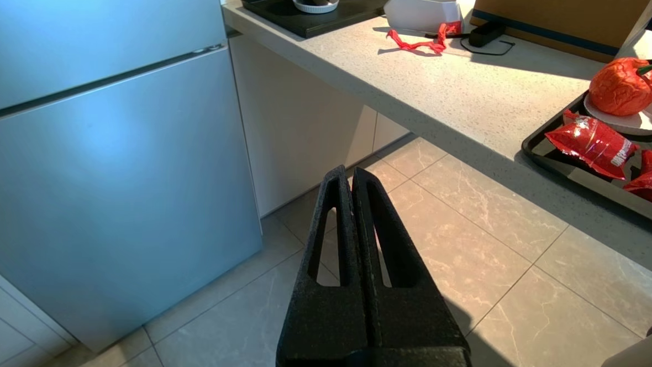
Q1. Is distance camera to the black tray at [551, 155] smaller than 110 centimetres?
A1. Yes.

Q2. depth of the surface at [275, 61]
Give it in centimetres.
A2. 103.6 centimetres.

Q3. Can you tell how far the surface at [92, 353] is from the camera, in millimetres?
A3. 1103 millimetres.

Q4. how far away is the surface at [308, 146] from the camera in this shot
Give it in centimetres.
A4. 135.3 centimetres.

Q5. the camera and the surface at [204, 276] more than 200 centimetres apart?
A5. No.

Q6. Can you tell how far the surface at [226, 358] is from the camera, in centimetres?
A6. 111.1 centimetres.

